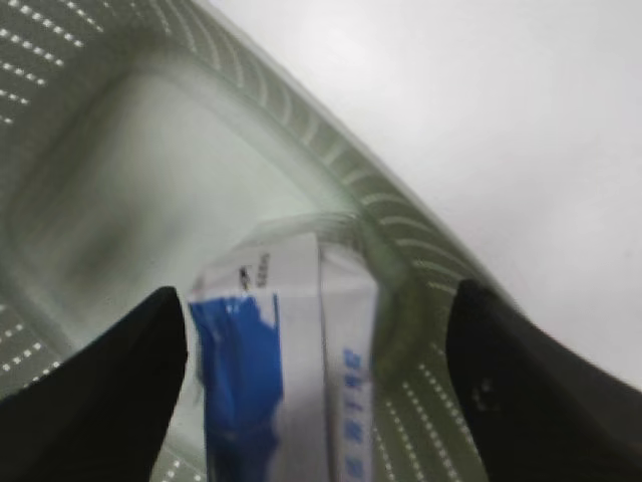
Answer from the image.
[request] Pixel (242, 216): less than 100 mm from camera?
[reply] Nope
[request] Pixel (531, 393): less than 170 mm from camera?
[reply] Yep
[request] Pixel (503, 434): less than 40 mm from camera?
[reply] Nope
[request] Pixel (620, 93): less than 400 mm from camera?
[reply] Yep
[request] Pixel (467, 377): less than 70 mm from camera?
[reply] Nope
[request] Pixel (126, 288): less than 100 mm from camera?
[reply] Nope
